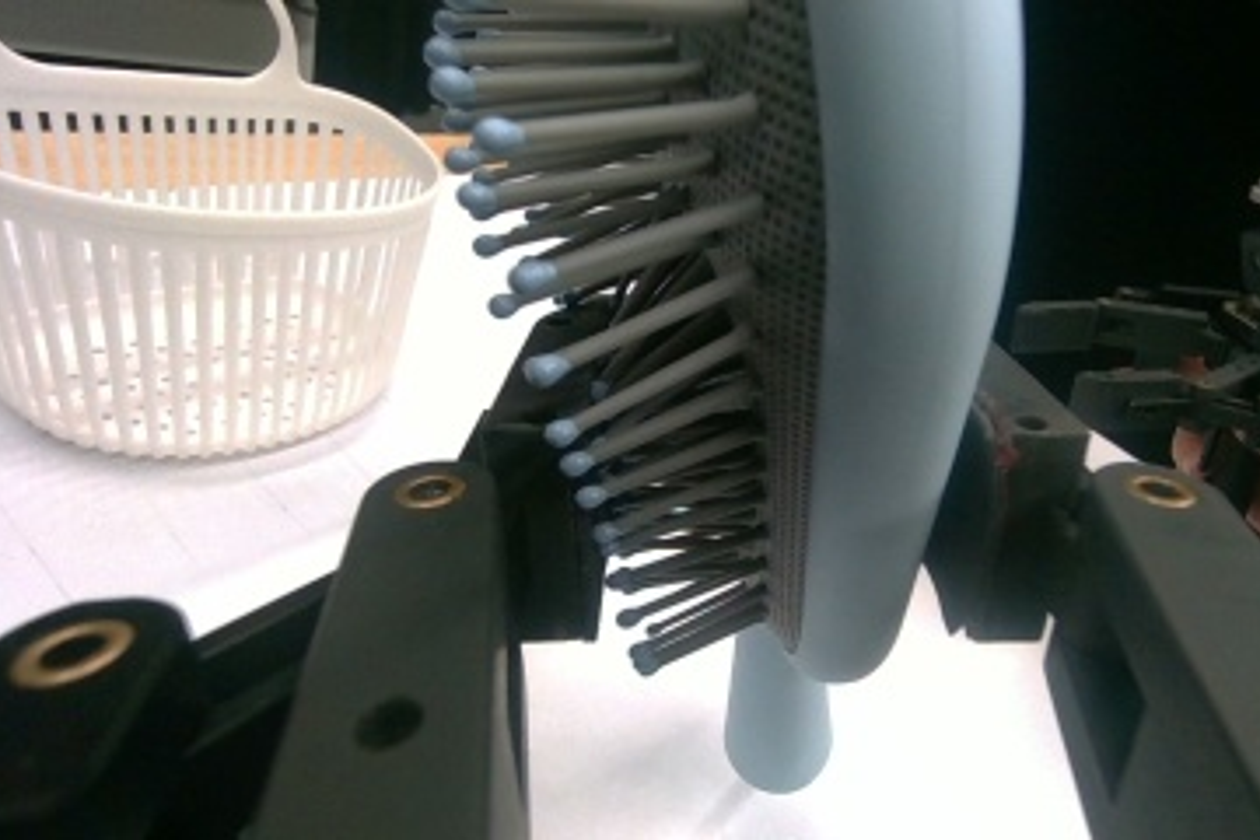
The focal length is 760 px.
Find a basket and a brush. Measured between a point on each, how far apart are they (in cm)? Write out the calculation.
Basket: pixel (124, 348), depth ≈ 21.4 cm
Brush: pixel (747, 152), depth ≈ 7.1 cm
Difference in the image plane ≈ 17.1 cm
Depth difference = 21.4 − 7.1 = 14.3 cm
Distance = √(difference in the image plane² + depth difference²) = √(17.1² + 14.3²) = 22.3 cm
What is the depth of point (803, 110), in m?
0.063
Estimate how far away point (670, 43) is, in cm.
7.5
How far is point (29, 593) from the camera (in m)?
0.199
